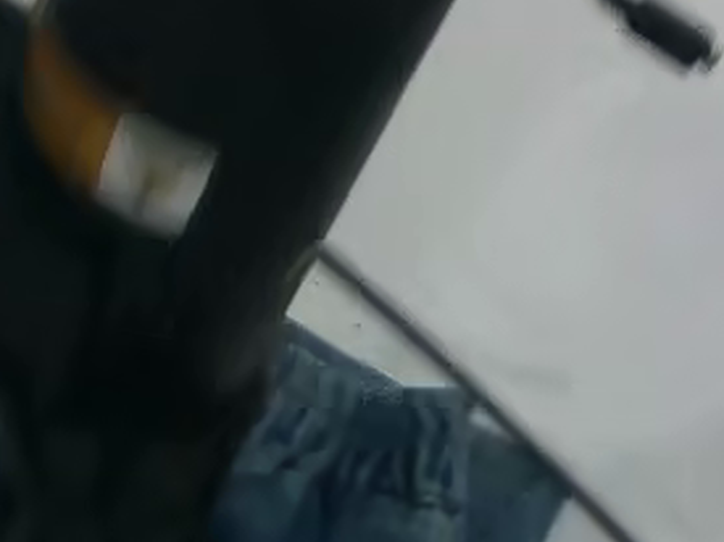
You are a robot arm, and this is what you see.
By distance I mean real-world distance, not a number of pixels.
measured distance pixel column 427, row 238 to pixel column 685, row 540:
16.7 cm
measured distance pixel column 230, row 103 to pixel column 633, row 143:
45.9 cm
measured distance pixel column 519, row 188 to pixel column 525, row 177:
0.6 cm
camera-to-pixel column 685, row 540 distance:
62.3 cm
